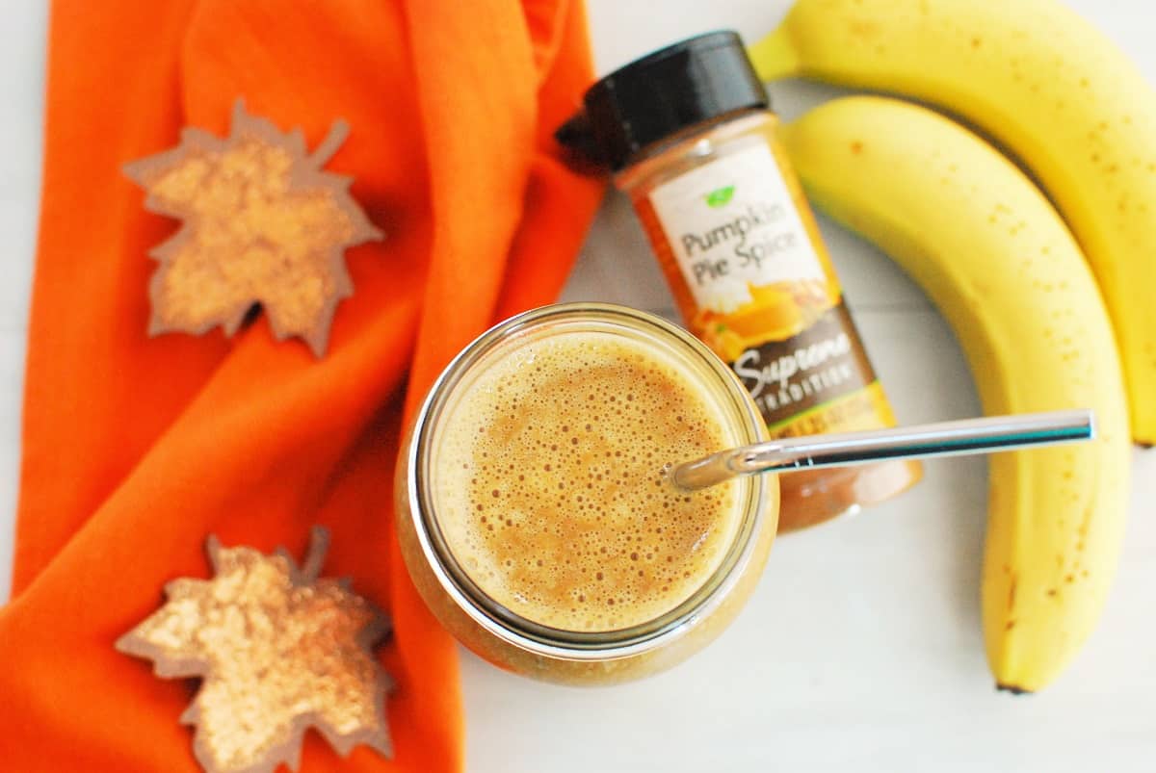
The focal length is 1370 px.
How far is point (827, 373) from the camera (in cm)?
30.4
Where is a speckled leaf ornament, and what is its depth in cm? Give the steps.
Pixel: (268, 657)
Edge pixels: (162, 606), (383, 713)
Apparent size = √((383 − 162)² + (713 − 606)²) = 246 px
True size ≈ 5.5 cm
Depth = focal length × true size ÷ apparent size = 1370 × 5.5 ÷ 246 = 30.6 cm
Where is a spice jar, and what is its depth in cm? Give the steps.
Pixel: (741, 253)
Edge pixels: (647, 56), (866, 502)
Apparent size = √((866 − 647)² + (502 − 56)²) = 497 px
True size ≈ 11.0 cm
Depth = focal length × true size ÷ apparent size = 1370 × 11.0 ÷ 497 = 30.3 cm
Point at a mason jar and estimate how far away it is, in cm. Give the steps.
Pixel: (555, 639)
Edge pixels: (513, 670), (659, 321)
Apparent size = √((659 − 513)² + (670 − 321)²) = 378 px
True size ≈ 7.3 cm
Depth = focal length × true size ÷ apparent size = 1370 × 7.3 ÷ 378 = 26.5 cm
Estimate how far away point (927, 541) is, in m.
0.329
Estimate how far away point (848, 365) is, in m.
0.307
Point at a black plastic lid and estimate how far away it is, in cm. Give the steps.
Pixel: (664, 97)
Edge pixels: (560, 141), (749, 61)
Apparent size = √((749 − 560)² + (141 − 61)²) = 205 px
True size ≈ 4.4 cm
Depth = focal length × true size ÷ apparent size = 1370 × 4.4 ÷ 205 = 29.4 cm
